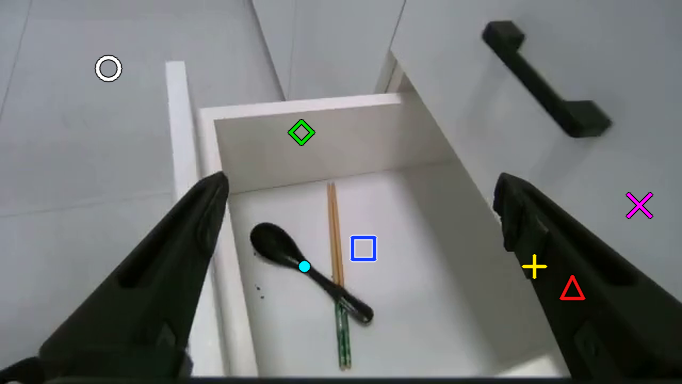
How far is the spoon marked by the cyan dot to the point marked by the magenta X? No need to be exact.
approx 31 centimetres
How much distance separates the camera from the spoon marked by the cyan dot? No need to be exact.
Roughly 40 centimetres from the viewpoint.
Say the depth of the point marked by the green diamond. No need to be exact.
40 centimetres from the camera.
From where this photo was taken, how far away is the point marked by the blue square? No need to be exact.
About 44 centimetres from the camera.
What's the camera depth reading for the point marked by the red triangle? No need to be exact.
The depth is 8 centimetres.
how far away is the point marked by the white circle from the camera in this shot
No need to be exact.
About 105 centimetres from the camera.
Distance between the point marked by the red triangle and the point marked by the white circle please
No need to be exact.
My estimate is 130 centimetres.
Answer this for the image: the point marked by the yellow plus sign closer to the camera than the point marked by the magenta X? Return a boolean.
True
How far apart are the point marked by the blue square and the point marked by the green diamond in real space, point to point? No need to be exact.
16 centimetres
